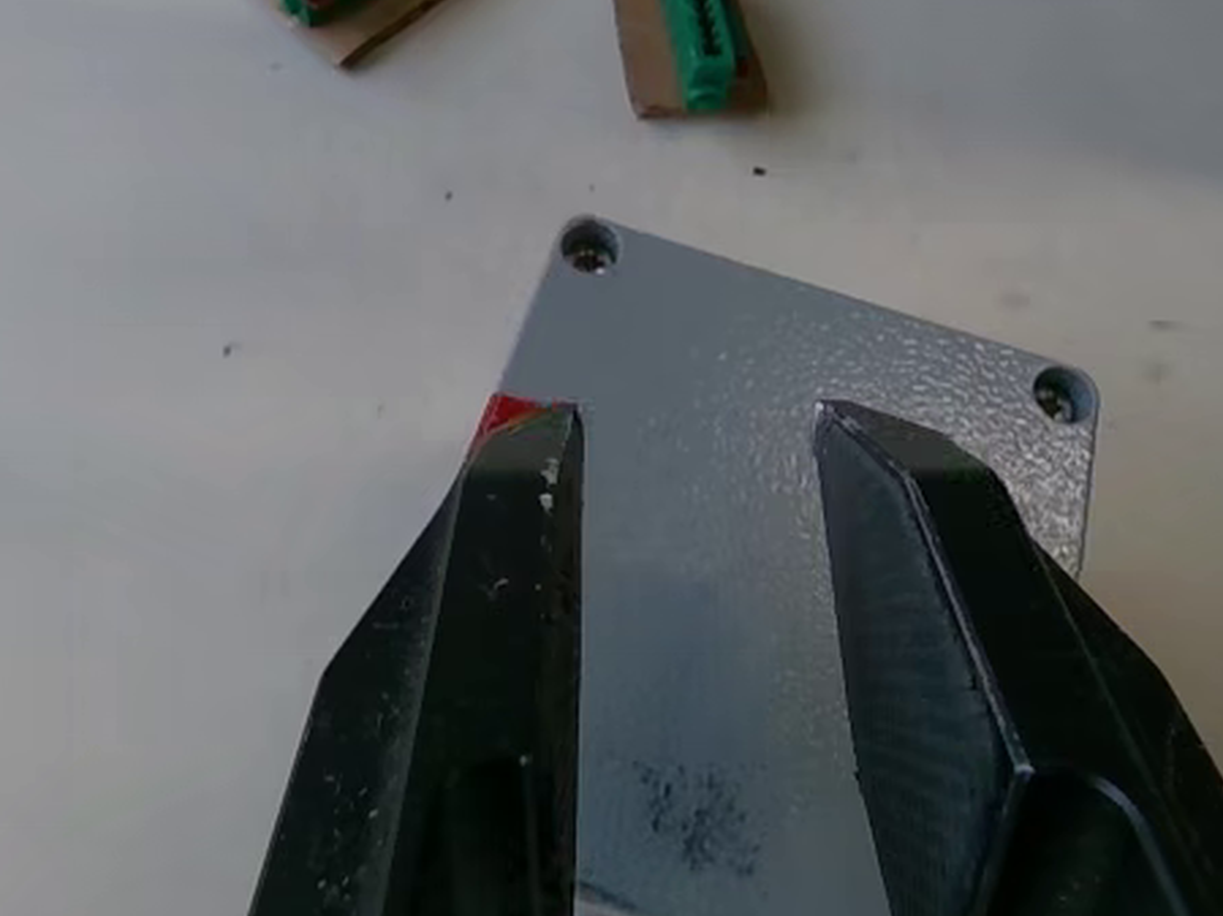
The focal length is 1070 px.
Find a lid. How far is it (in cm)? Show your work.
Position in the image: (705, 354)
Opposite edges: (642, 913), (847, 297)
Apparent span = sqrt((847 - 642)^2 + (913 - 297)^2) = 649 px
Physical span: about 7.3 cm
Depth = focal length * physical span / apparent span = 1070 * 7.3 / 649 = 12.0 cm
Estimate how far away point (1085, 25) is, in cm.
23.6
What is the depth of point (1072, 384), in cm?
13.3
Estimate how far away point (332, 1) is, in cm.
20.5
